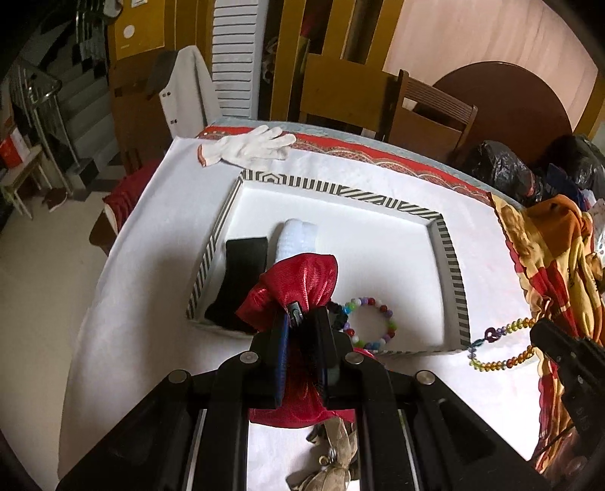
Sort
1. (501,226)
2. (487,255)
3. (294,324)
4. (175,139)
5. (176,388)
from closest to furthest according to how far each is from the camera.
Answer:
1. (176,388)
2. (294,324)
3. (487,255)
4. (175,139)
5. (501,226)

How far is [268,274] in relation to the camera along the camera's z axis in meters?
0.125

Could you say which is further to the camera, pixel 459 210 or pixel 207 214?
pixel 459 210

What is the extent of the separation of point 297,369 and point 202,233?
0.793 feet

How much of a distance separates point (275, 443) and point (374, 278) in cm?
22.9

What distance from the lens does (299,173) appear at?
38.7 centimetres

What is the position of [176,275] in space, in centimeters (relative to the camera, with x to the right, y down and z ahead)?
(-15.5, 2.7, 25.4)

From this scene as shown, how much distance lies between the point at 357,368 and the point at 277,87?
1.038 m

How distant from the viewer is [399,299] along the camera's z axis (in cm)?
27.9

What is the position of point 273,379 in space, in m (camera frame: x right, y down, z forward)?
(-0.010, 0.041, 0.068)

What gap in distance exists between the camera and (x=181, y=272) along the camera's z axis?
25.7 cm

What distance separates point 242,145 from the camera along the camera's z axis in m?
0.399

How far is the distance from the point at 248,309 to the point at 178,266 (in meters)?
0.188

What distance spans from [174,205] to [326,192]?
23.5cm

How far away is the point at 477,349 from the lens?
25.3 centimetres

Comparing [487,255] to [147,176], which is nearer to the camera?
[487,255]

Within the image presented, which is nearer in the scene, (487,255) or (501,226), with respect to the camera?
(487,255)

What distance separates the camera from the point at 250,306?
122mm

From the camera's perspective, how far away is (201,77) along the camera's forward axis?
602 millimetres

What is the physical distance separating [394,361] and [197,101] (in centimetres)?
95.2

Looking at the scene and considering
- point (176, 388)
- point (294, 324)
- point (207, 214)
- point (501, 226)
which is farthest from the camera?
point (501, 226)

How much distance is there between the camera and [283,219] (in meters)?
0.321

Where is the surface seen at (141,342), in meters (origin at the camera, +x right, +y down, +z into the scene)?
(-0.183, 0.100, 0.202)
